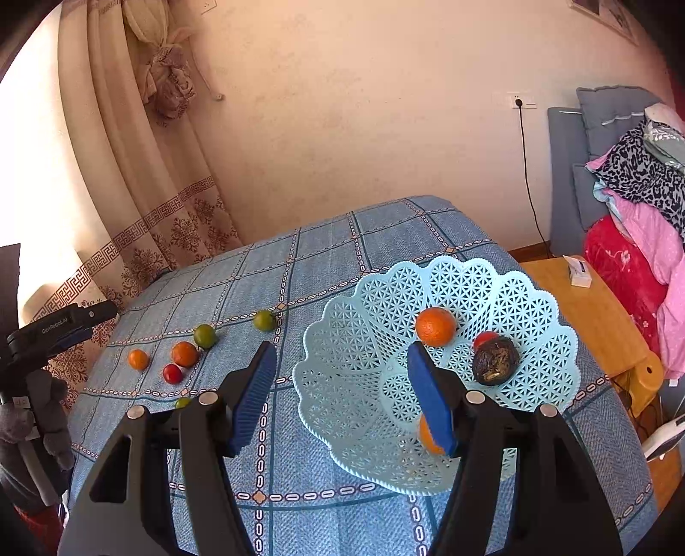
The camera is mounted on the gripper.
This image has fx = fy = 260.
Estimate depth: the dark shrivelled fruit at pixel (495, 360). ~17 centimetres.
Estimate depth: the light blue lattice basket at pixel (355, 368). ~23 centimetres.
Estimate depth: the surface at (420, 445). ~16 centimetres.
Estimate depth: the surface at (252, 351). ~32 centimetres.
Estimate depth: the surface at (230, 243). ~123 centimetres.
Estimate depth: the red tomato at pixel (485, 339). ~20 centimetres.
